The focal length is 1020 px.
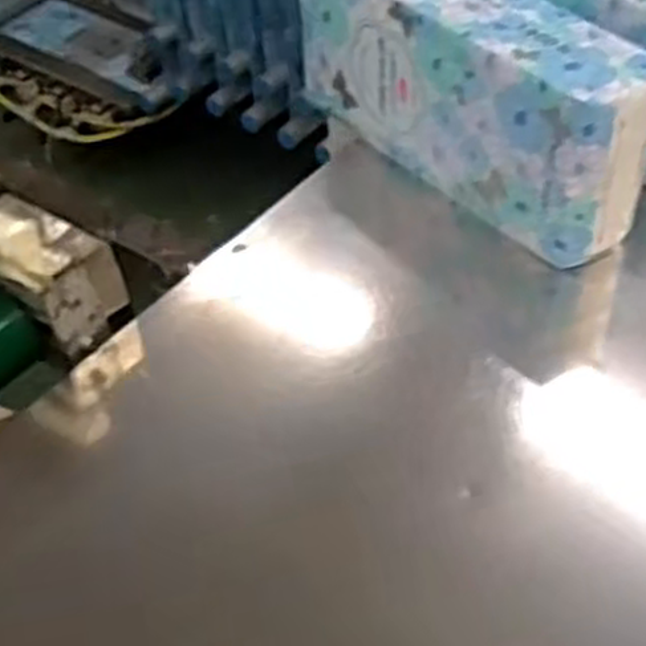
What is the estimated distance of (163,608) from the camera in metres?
0.752

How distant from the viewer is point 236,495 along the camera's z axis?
798mm

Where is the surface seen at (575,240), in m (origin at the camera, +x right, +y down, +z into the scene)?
(0.200, -0.065, 0.795)

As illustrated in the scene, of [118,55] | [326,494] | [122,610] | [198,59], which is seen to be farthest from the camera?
[118,55]

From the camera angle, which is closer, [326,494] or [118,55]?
[326,494]

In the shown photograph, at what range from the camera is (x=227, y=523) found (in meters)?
0.790

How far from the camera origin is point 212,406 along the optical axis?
2.641ft

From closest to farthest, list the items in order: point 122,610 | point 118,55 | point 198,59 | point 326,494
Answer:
point 122,610, point 326,494, point 198,59, point 118,55

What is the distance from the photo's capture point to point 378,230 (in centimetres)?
100.9

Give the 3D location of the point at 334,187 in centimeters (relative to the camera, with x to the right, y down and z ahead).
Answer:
(1.3, -13.2, 101.6)

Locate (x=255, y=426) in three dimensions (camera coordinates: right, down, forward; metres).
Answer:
(-0.053, 0.083, 0.813)

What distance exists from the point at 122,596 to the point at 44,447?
0.396 ft

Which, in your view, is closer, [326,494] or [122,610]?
[122,610]

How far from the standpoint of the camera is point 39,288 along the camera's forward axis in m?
0.737

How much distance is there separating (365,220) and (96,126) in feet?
3.725

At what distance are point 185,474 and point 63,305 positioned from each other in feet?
0.506

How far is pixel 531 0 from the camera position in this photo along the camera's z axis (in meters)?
0.808

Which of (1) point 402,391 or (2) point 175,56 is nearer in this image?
(1) point 402,391

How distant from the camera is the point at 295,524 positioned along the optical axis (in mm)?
802

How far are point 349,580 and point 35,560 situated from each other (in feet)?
0.779

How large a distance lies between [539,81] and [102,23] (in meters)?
1.583

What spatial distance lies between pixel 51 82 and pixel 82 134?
5.84 inches

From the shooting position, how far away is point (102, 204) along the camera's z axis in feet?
6.247
